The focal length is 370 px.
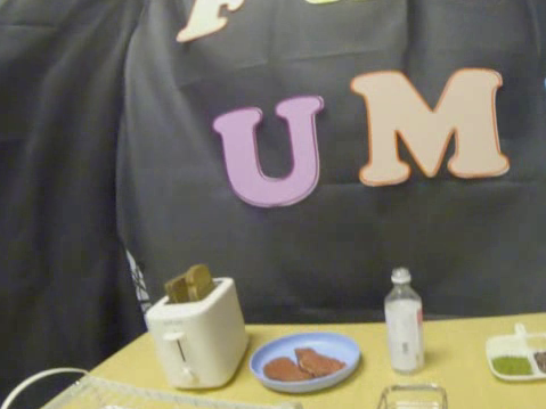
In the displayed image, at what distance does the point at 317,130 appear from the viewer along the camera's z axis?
2.950 feet

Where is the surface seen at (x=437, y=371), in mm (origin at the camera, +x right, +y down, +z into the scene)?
(250, 307, 496)

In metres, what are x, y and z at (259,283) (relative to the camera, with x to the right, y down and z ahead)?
(-0.041, 0.231, 0.970)

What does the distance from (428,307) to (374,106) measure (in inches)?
22.50

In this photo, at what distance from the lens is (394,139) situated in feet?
2.716

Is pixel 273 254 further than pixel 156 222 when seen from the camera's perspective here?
No

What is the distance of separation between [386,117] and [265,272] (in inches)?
20.92

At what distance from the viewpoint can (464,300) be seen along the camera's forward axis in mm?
762

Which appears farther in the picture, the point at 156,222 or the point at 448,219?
the point at 156,222

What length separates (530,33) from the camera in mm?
700

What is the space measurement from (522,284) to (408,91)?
0.599 metres

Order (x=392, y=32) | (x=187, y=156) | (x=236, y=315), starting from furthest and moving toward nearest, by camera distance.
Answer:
(x=187, y=156), (x=392, y=32), (x=236, y=315)

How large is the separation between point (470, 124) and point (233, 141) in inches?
23.13

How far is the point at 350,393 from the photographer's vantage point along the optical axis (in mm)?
499

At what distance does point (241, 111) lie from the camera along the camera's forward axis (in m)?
0.977

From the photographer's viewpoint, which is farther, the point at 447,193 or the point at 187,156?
the point at 187,156

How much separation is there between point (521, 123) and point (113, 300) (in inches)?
50.43

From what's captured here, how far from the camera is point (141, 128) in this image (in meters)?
1.112

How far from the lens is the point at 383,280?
0.841m

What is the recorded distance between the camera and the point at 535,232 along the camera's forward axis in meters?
0.694

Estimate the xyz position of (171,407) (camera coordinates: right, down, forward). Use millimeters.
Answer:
(-208, 366, 541)

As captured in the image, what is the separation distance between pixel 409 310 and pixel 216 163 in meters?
0.682

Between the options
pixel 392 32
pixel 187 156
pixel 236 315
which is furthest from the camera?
pixel 187 156
